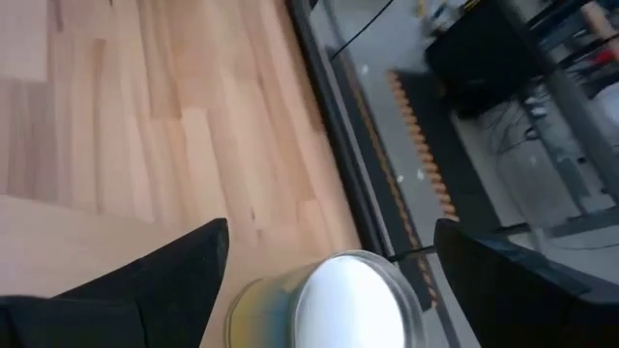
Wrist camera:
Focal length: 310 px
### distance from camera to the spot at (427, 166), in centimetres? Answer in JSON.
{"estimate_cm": 180.4}

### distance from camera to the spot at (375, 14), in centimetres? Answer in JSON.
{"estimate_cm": 221.2}

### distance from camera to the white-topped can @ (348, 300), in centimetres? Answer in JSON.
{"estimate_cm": 14.1}

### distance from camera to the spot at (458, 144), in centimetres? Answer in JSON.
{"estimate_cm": 205.9}

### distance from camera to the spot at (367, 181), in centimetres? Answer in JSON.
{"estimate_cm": 34.3}

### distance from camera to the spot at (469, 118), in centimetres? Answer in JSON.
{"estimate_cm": 223.1}

